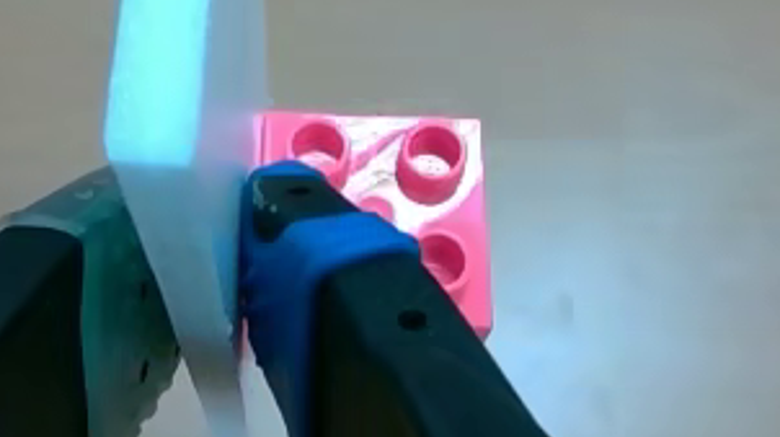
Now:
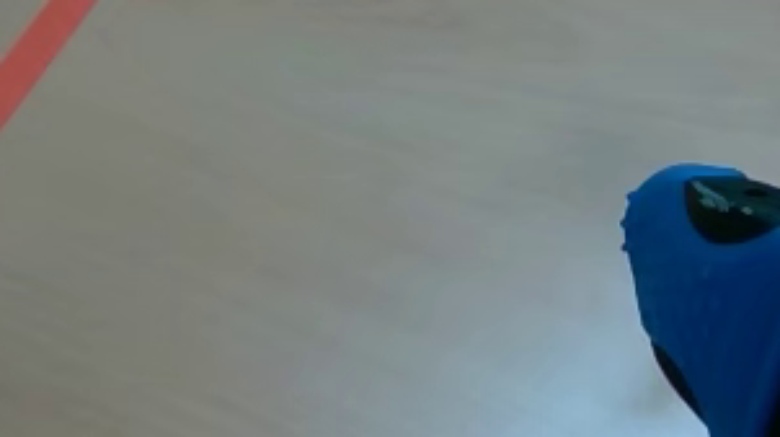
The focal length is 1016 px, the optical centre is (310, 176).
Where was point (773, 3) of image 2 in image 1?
out of view
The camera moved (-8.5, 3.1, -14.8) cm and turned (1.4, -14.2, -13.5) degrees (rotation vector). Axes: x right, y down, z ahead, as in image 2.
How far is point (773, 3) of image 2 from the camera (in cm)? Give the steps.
Match in image 1: out of view, so can't triangulate
Depth: about 44.4 cm
